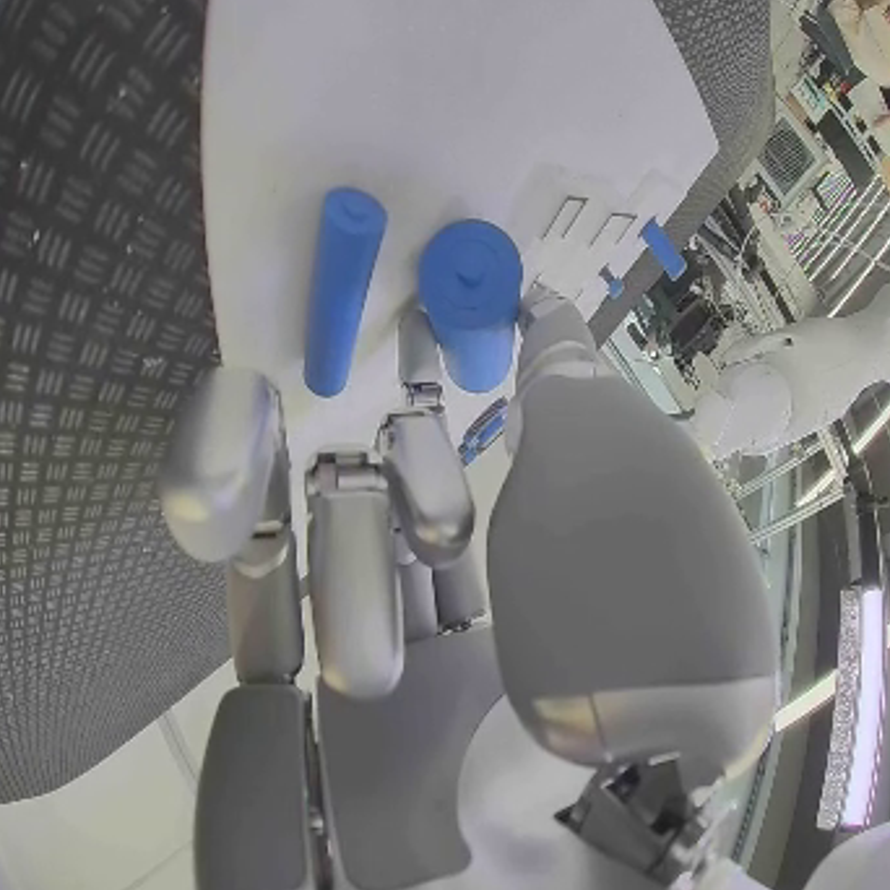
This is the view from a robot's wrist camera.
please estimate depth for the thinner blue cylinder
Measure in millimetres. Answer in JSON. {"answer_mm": 69}
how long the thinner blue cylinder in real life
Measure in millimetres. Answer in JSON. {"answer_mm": 47}
